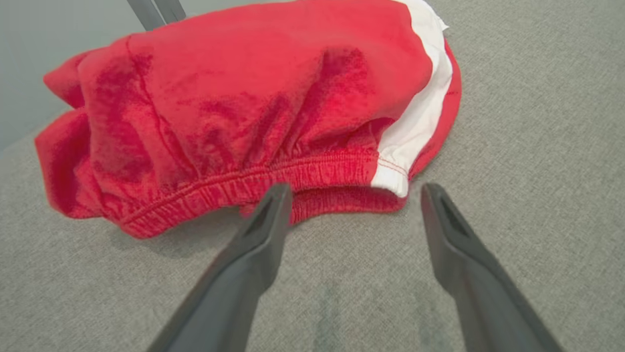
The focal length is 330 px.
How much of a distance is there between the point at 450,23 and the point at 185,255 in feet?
0.948

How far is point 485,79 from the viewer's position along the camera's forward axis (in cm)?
24.2

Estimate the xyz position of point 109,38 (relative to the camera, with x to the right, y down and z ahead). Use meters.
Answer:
(-0.323, -0.220, 0.543)

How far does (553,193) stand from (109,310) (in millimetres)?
270

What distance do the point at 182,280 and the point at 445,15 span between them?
309mm

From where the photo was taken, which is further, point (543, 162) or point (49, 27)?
point (49, 27)

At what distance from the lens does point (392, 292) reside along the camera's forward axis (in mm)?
170

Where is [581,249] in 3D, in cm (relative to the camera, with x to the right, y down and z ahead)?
(15.4, 4.2, 17.0)

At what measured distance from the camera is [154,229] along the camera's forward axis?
0.169m

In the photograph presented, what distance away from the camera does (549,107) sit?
221 millimetres

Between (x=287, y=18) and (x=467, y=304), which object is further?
(x=287, y=18)

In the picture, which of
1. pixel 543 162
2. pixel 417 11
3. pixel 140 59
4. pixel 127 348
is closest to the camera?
pixel 140 59

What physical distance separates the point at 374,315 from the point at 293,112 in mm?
110

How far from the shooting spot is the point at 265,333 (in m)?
0.169

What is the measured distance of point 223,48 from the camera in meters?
0.151

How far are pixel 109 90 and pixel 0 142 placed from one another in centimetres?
55.0

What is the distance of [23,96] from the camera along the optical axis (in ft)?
1.692

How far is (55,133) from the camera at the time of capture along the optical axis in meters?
0.157

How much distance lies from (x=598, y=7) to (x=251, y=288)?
404 millimetres

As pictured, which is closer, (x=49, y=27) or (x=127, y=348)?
(x=127, y=348)

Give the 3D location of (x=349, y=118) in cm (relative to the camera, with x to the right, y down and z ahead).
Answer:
(2.0, -3.1, 17.2)

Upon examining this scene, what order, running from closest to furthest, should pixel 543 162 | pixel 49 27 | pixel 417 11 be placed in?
1. pixel 543 162
2. pixel 417 11
3. pixel 49 27

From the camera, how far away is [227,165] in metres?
0.159
